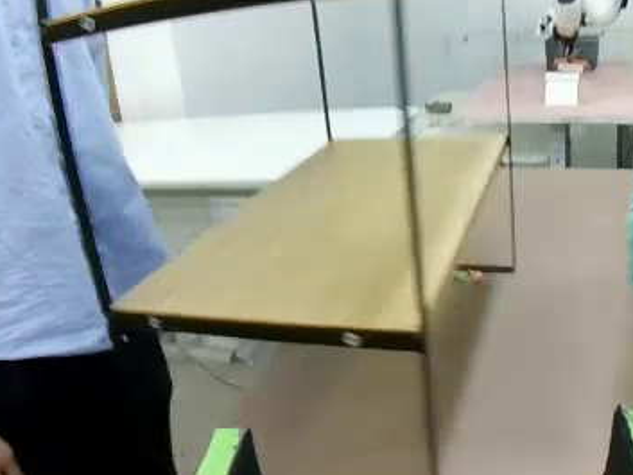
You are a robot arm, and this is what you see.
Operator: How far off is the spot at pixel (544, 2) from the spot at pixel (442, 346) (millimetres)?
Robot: Roughly 3048 millimetres.
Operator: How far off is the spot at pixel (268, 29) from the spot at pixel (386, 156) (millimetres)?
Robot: Roughly 1984 millimetres.
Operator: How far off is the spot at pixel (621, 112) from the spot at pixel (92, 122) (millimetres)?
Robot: Roughly 1528 millimetres.
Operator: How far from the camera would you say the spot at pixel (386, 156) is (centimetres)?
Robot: The camera is 63.0 centimetres from the spot at pixel (386, 156).
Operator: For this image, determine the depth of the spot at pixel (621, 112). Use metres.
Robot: 1.702 metres, roughly.
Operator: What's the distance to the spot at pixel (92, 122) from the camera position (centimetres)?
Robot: I'd estimate 69.5 centimetres.
